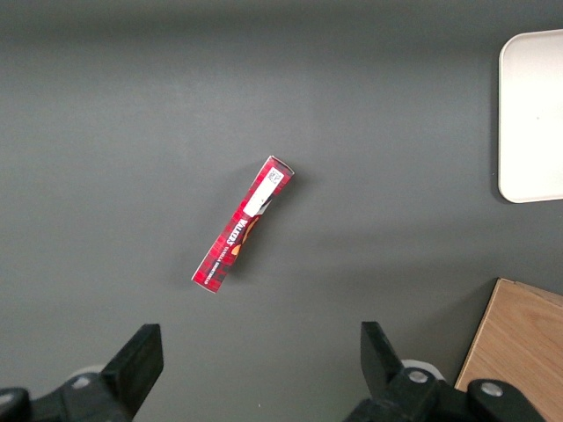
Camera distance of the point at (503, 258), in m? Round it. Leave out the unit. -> 0.58
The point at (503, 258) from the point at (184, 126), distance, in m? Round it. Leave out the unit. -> 0.58
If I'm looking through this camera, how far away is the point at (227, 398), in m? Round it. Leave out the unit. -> 0.62
